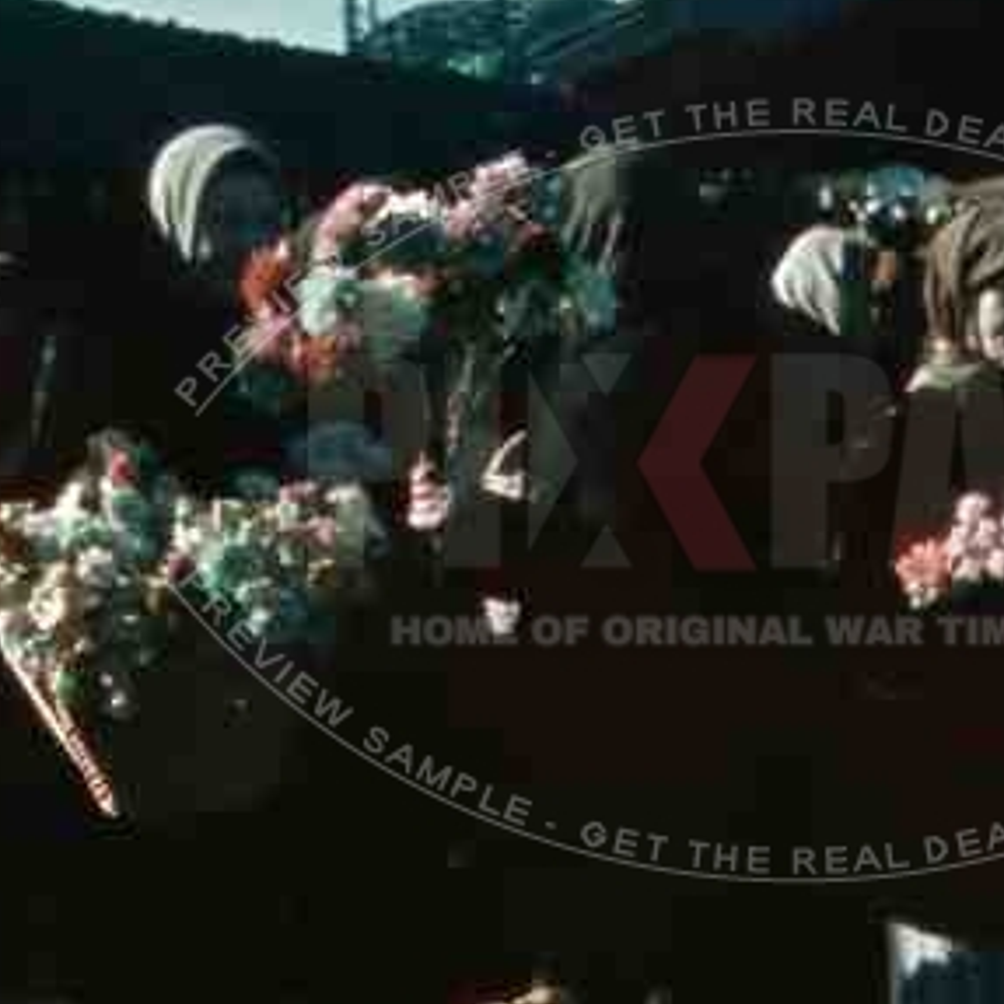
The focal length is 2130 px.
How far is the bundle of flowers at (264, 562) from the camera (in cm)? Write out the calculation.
Opposite edges: (169, 547), (383, 547)
Real size ≈ 32.1 cm
Size in the image = 383 − 169 = 214 px
Distance from the camera = focal length × real size ÷ size in the image = 2130 × 32.1 ÷ 214 = 319.5 cm
